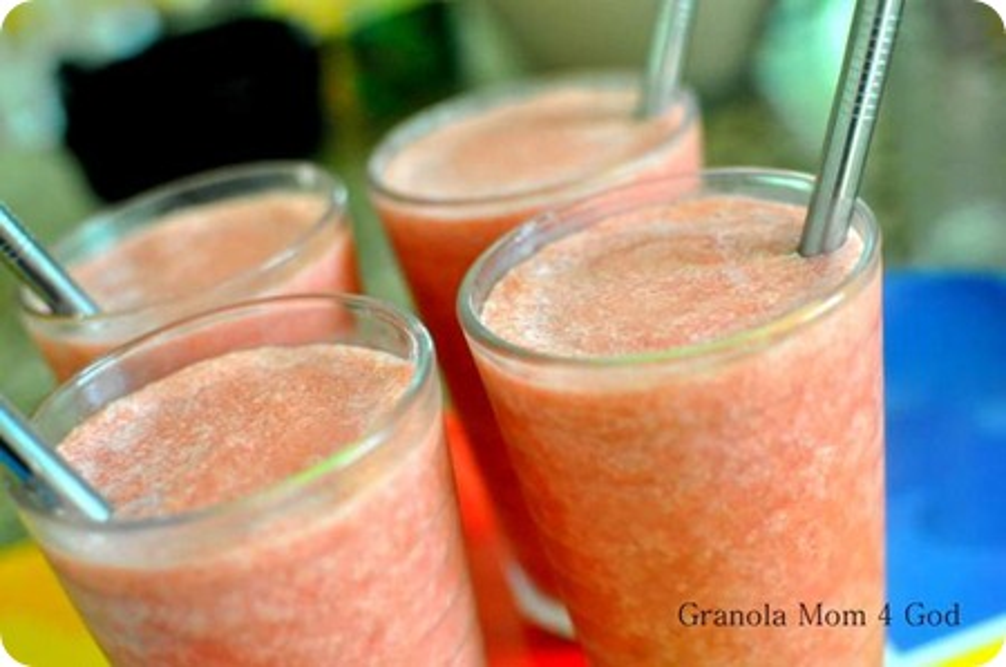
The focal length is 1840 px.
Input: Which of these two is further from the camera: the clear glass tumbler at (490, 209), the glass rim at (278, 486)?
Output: clear glass tumbler
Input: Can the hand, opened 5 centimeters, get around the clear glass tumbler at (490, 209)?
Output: no
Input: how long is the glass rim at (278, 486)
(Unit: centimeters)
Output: 8.2
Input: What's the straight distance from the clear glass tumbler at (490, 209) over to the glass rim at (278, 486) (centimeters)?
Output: 11.1
